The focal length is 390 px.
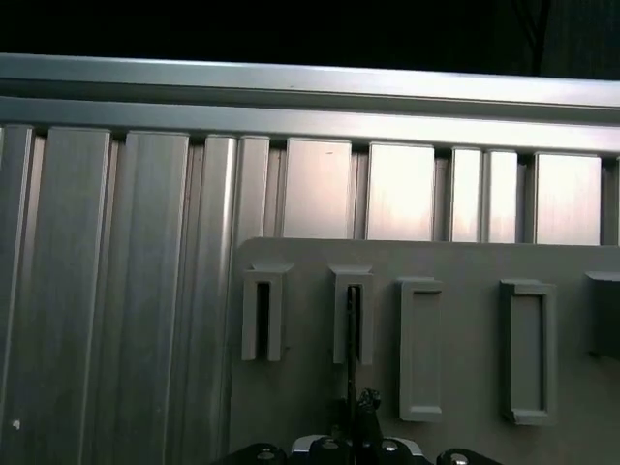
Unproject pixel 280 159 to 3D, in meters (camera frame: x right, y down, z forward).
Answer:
(-0.013, -0.037, 0.179)

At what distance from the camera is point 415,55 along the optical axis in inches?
38.02

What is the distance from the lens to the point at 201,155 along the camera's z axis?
17.8cm

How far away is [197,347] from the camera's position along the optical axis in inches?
6.86

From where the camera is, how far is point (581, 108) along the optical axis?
18.0cm

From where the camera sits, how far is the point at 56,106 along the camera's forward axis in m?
0.177

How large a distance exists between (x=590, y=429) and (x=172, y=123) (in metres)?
0.234

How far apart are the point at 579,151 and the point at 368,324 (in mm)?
133

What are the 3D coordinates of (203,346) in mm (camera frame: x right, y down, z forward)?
(-48, 49, 174)

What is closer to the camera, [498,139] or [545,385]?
[545,385]

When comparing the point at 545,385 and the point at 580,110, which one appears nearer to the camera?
the point at 545,385

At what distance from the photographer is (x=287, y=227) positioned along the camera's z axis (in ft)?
0.576

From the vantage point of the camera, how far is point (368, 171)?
17.8 centimetres

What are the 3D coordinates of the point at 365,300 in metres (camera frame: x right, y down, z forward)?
(0.022, 0.025, 0.149)

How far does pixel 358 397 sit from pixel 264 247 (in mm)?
78

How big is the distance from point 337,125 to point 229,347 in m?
0.113

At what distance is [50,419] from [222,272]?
0.103 m

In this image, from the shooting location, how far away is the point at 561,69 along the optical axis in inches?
38.80

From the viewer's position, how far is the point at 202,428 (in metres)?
0.173

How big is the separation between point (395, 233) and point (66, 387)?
166 mm
